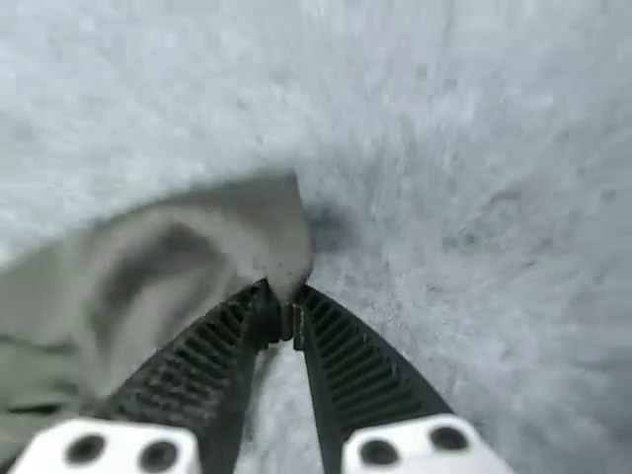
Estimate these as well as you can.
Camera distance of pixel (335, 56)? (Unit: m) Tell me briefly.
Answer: That's 0.169 meters.
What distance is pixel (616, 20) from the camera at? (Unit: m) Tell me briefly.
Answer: It's 0.154 meters away.
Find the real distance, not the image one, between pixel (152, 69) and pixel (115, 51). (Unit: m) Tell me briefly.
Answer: Roughly 0.018 meters in a straight line.
